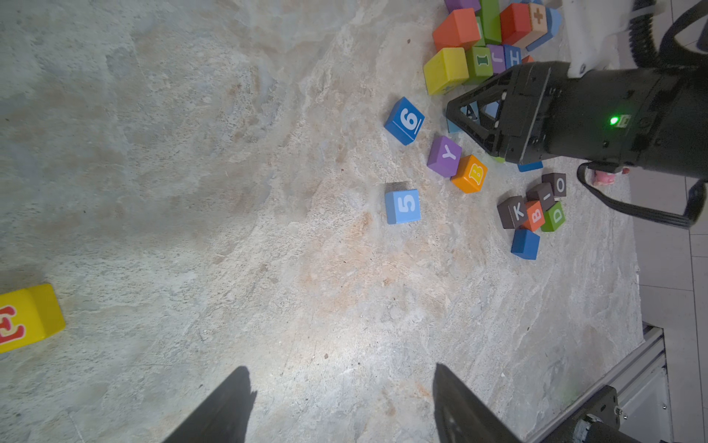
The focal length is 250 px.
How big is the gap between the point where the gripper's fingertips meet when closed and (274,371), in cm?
13.6

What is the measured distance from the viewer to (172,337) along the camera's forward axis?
0.18 m

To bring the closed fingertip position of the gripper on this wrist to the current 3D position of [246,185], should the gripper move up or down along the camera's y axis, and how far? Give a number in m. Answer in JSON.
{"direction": "up", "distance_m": 0.085}

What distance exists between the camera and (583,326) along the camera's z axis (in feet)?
1.29

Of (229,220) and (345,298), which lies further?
(345,298)

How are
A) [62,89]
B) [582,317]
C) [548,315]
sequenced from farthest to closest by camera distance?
[582,317], [548,315], [62,89]

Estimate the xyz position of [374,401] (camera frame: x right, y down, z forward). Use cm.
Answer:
(2.9, 15.5, 24.2)

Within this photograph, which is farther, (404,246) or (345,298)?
(404,246)

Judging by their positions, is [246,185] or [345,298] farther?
[345,298]

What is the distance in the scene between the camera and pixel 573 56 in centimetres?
19.6

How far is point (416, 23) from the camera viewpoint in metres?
0.26

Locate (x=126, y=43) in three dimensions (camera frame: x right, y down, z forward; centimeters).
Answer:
(-14.6, -11.9, 16.6)

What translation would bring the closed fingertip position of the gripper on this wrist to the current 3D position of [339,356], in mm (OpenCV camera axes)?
(-5, 56, 132)

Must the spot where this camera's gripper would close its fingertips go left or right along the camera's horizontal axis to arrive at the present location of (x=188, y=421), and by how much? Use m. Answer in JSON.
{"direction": "left", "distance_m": 0.043}

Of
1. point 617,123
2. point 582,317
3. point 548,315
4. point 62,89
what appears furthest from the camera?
point 582,317

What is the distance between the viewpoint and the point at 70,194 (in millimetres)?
155

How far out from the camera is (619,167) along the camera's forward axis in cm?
18.7

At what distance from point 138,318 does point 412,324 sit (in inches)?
9.19

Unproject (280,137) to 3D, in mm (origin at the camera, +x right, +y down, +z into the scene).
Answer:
(-53, -74, 206)

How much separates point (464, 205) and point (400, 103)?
5.21 inches

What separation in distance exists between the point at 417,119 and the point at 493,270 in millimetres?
198

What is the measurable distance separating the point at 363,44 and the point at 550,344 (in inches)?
17.39

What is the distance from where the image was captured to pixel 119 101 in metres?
0.17

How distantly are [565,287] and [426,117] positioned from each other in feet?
1.08

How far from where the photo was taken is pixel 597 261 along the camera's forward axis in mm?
409

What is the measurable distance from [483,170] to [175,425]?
350 millimetres

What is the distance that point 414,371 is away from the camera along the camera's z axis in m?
0.26
